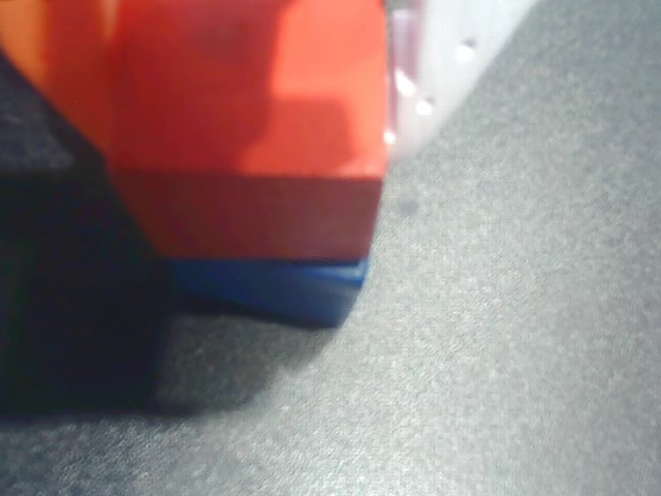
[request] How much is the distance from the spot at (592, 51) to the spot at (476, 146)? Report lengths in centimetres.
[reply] about 2.5 cm
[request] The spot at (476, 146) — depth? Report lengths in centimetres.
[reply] about 9.2 cm
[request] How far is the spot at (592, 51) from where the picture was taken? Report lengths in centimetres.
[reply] about 9.8 cm
